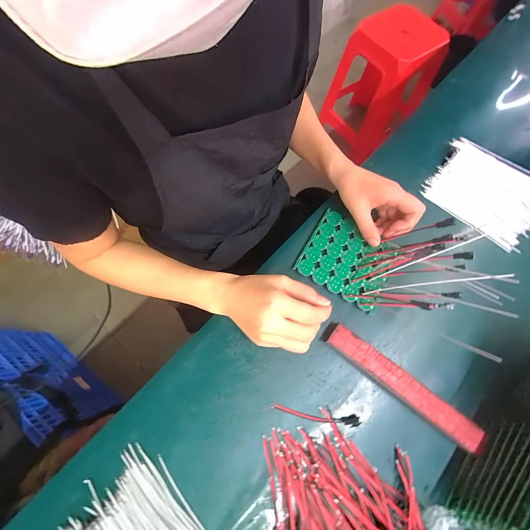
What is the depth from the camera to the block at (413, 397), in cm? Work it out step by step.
Edge pixels: (326, 327), (483, 447)
True span parallel to the image plane ≈ 23.5 cm
Span in the image = √((483 − 326)² + (447 − 327)²) = 198 px
Focal length ≈ 250 px
Distance from the camera = focal length × true span / span in the image = 250 × 23.5 / 198 = 29.7 cm
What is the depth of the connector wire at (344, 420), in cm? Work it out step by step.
Edge pixels: (271, 407), (359, 418)
True span parallel to the image plane ≈ 10.3 cm
Span in the image = √((359 − 271)² + (418 − 407)²) = 89 px
Distance from the camera = focal length × true span / span in the image = 250 × 10.3 / 89 = 28.9 cm
